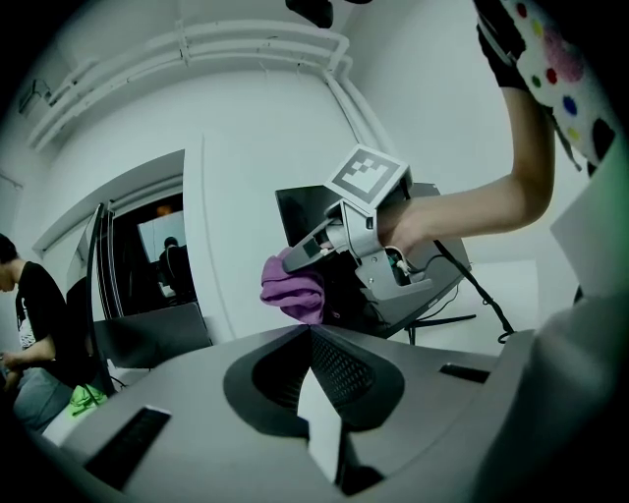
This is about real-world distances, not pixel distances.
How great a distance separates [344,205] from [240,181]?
710 millimetres

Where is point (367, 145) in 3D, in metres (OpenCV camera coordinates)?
(0.365, -0.696, 0.836)

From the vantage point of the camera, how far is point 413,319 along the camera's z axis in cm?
29.5

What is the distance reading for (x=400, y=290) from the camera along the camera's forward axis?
5.26 inches

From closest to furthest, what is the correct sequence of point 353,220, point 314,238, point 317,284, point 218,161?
point 353,220 < point 314,238 < point 317,284 < point 218,161

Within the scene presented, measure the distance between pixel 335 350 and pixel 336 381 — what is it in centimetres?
2.4

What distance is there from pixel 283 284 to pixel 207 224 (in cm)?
59.2

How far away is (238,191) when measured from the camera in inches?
25.56

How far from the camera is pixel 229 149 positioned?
65.7cm

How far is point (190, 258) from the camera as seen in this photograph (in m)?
0.53

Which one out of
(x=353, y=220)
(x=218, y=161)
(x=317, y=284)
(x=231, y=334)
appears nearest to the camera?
(x=353, y=220)

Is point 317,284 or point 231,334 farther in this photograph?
point 231,334

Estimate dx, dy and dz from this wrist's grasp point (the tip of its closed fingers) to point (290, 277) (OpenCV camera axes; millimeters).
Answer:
(-40, -13, 106)

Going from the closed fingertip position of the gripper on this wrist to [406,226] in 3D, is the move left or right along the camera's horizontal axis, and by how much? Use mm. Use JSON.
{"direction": "right", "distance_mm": 93}

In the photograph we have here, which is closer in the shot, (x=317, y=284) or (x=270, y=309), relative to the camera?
(x=317, y=284)

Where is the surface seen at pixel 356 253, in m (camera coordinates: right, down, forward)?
(0.045, 0.004, 0.148)

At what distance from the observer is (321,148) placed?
821 mm

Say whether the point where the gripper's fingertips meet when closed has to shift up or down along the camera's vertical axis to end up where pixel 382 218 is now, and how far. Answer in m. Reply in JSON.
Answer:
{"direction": "up", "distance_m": 0.088}

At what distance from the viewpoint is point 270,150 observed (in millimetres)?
723

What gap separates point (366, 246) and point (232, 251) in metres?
0.62

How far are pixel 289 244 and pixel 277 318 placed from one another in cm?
48.0

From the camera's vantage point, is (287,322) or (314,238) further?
(287,322)

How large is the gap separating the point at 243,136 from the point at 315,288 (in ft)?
3.12

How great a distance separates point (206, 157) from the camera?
616 millimetres

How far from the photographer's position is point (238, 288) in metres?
0.59

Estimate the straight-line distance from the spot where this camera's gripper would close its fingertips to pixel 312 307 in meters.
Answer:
0.11

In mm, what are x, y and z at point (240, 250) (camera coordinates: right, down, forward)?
(-319, 0, 620)
